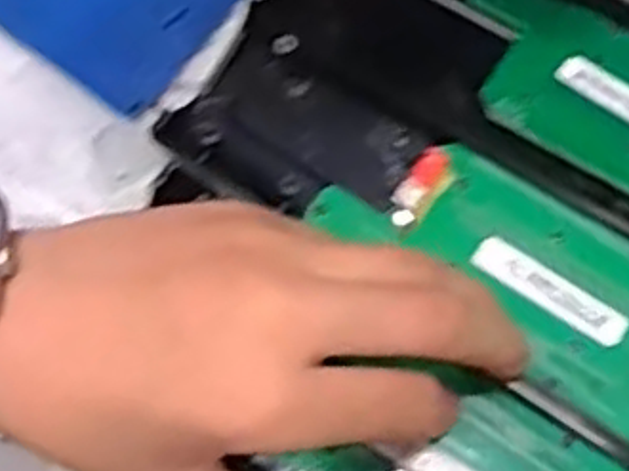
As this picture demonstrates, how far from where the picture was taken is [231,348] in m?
0.27

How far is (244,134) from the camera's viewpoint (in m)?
0.36

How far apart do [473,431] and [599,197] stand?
0.08 meters

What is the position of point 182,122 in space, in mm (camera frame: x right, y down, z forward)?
(-43, -36, 362)

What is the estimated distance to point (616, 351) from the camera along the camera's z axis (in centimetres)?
33.3

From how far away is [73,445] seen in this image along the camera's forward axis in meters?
0.29

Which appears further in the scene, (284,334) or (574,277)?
(574,277)

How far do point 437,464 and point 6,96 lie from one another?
0.19 m

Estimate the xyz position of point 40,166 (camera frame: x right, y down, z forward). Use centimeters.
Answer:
(-9.0, -2.3, 36.9)

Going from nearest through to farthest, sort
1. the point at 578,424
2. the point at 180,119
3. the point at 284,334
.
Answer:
1. the point at 284,334
2. the point at 578,424
3. the point at 180,119

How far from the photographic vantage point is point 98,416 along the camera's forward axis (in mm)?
279

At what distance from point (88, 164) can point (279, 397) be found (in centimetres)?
13.7

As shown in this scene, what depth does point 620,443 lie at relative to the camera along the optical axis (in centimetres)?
32.5

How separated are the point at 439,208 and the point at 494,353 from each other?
0.219 feet

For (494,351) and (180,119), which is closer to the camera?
(494,351)

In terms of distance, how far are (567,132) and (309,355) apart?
0.421 ft

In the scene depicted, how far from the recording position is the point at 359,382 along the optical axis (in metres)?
0.28

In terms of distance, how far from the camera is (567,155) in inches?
13.68

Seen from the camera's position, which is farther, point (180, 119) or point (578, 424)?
point (180, 119)

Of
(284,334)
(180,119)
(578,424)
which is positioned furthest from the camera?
(180,119)

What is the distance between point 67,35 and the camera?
380 millimetres

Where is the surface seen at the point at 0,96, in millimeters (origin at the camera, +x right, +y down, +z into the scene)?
(-105, -47, 376)
